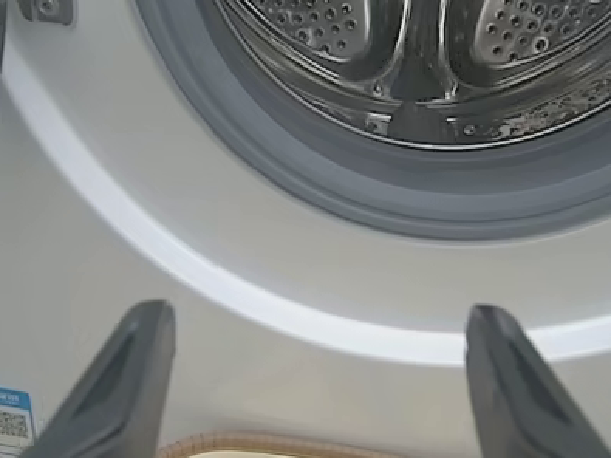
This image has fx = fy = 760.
point column 84, row 153 camera range:
15.9in
point column 14, row 412 camera range:
20.1in
viewer distance to point column 65, row 336:
18.3in
point column 126, row 189 camera range:
16.4in
Distance (point column 282, row 437, point column 65, row 336):
5.9in
closer: point column 211, row 451 or point column 186, row 183:
point column 186, row 183
point column 282, row 437 camera range:
19.3in
